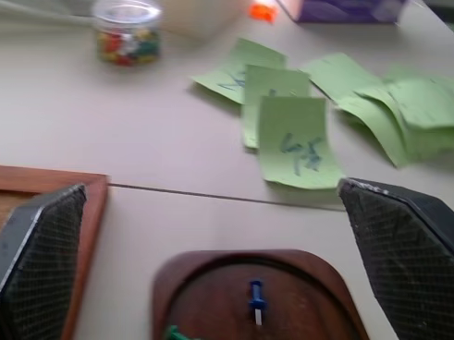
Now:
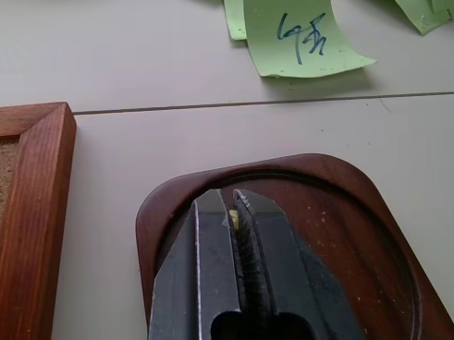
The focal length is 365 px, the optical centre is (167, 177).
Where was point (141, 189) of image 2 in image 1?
[157, 257]
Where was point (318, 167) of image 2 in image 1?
[303, 262]
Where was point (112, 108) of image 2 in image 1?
[141, 186]
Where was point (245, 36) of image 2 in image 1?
[256, 145]
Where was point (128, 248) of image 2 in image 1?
[141, 304]
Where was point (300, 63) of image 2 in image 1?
[298, 175]
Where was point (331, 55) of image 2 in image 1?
[324, 173]
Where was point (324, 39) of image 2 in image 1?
[318, 158]
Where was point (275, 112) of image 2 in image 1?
[273, 211]
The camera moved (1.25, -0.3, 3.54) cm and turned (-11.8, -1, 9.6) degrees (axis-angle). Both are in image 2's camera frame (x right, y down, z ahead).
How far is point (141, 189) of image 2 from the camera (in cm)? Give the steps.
Match in image 1: (157, 257)
Lens distortion: small
Without the rotation = (157, 257) rotated by (11.8, 1, -9.6) degrees = (170, 181)
Parallax in x = 170 - 141 = 29 px
Pixels from centre = 170 - 167 = 3 px
Depth = (focal length * move right - pixels from centre * move ahead) / parallax = (365 * 1.25 - 3 * 3.54) / 29 = (456.25 - 10.62) / 29 = 445.63 / 29 = 15.4 cm
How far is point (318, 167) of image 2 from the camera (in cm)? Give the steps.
Match in image 1: (303, 262)
Lens distortion: small
Without the rotation = (303, 262) rotated by (11.8, 1, -9.6) degrees = (313, 162)
Parallax in x = 313 - 318 = -5 px, too small to triangulate
Depth ~ 14.2 cm
